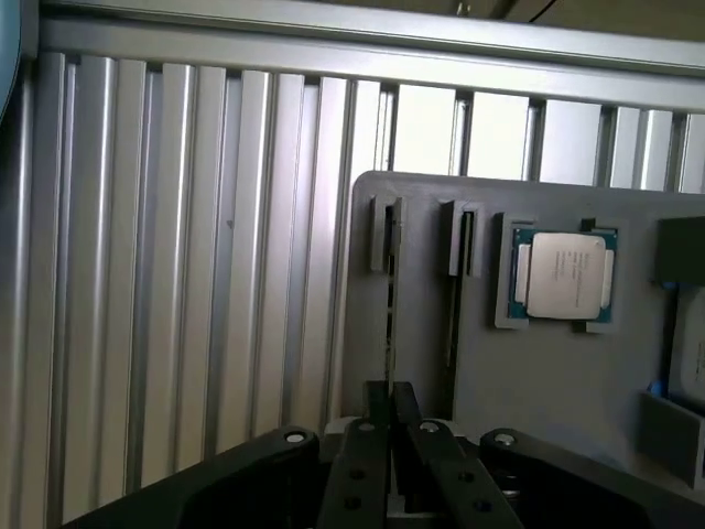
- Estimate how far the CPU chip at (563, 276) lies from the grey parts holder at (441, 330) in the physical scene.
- 65 millimetres
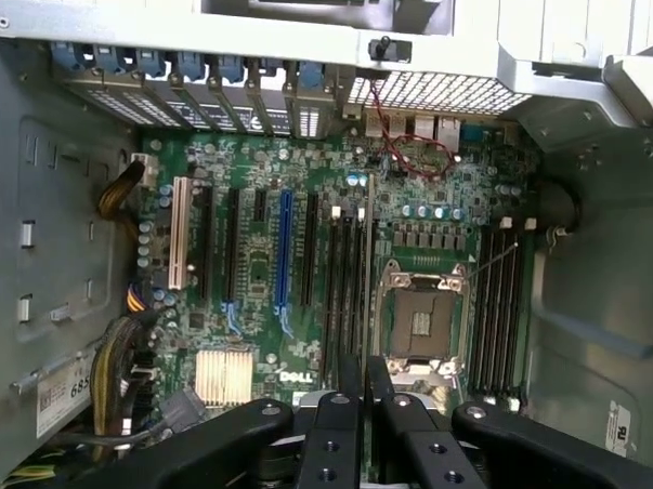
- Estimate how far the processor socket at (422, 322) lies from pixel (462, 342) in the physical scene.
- 39 millimetres
